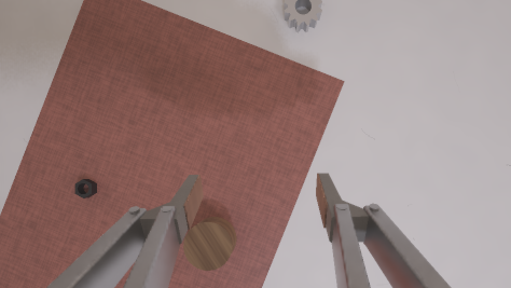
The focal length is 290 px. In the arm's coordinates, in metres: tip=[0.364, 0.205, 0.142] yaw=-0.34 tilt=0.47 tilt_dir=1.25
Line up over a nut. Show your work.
Nut: at (81, 191)
Where the gripper would land: (266, 178)
Offset right in the picture ≈ -0.179 m
Offset up in the picture ≈ -0.010 m
Picture right, in the arm's axes = (cos(yaw), sin(yaw)) = (cos(-0.34), sin(-0.34)) = (0.943, -0.333)
Picture up, in the arm's axes = (-sin(yaw), cos(yaw)) = (0.333, 0.943)
Move = offset right × picture right + offset up × picture up = -0.179 × (0.943, -0.333) + (-0.010) × (0.333, 0.943) = (-0.172, 0.050) m
New position = tip + move = (0.364, 0.205) + (-0.172, 0.050) = (0.192, 0.255) m
Length of the move = √((-0.172)² + 0.050²) = 0.179 m
Lined up to begin with (within 0.02 m)? 0.179 ≥ 0.02, so no
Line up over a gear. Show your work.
Gear: at (305, 2)
Where the gripper would land: (266, 178)
Offset right in the picture ≈ 0.039 m
Offset up in the picture ≈ 0.166 m
Picture right, in the arm's axes = (cos(yaw), sin(yaw)) = (cos(-0.34), sin(-0.34)) = (0.943, -0.333)
Picture up, in the arm's axes = (-sin(yaw), cos(yaw)) = (0.333, 0.943)
Move = offset right × picture right + offset up × picture up = 0.039 × (0.943, -0.333) + 0.166 × (0.333, 0.943) = (0.092, 0.144) m
New position = tip + move = (0.364, 0.205) + (0.092, 0.144) = (0.456, 0.349) m
Length of the move = √(0.092² + 0.144²) = 0.171 m
Lined up to begin with (within 0.02 m)? 0.171 ≥ 0.02, so no
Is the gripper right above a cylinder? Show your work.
Cylinder: at (209, 243)
Where the gripper would land: (266, 178)
Offset right in the picture ≈ -0.050 m
Offset up in the picture ≈ -0.056 m
Picture right, in the arm's axes = (cos(yaw), sin(yaw)) = (cos(-0.34), sin(-0.34)) = (0.943, -0.333)
Picture up, in the arm's axes = (-sin(yaw), cos(yaw)) = (0.333, 0.943)
Move = offset right × picture right + offset up × picture up = -0.050 × (0.943, -0.333) + (-0.056) × (0.333, 0.943) = (-0.066, -0.036) m
New position = tip + move = (0.364, 0.205) + (-0.066, -0.036) = (0.298, 0.169) m
Length of the move = √((-0.066)² + (-0.036)²) = 0.075 m
Lined up (within 0.02 m)? 0.075 ≥ 0.02, so no
